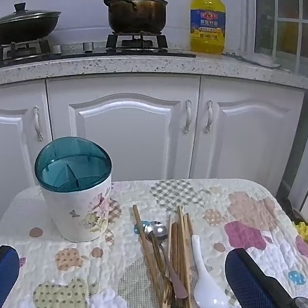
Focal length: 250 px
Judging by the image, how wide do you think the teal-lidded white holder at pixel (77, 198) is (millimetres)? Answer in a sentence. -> From the image, the width of the teal-lidded white holder at pixel (77, 198) is estimated at 105 mm.
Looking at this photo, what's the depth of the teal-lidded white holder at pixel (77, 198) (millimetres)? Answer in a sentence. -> In camera coordinates, the teal-lidded white holder at pixel (77, 198) has a depth of 349 mm.
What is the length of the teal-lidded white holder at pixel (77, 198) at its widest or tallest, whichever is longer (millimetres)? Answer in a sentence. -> The length of the teal-lidded white holder at pixel (77, 198) is about 182 mm.
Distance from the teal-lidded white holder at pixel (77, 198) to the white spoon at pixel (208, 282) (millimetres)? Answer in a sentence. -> Measured point to point, the white spoon at pixel (208, 282) and the teal-lidded white holder at pixel (77, 198) are 225 mm apart.
